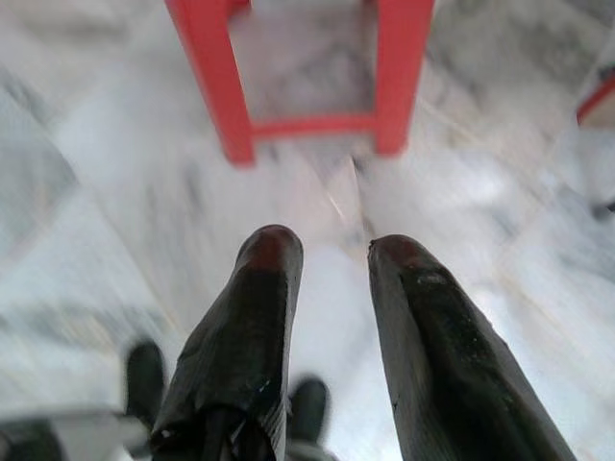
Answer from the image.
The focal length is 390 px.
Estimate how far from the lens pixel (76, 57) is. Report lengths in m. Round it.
0.86 meters.
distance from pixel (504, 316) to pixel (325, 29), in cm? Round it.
67 centimeters.
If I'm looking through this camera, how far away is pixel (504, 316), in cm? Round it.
67 centimeters.
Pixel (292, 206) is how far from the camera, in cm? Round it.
72 centimeters.
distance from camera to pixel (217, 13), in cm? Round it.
40 centimeters.
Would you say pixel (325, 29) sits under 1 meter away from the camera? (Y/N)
Y.
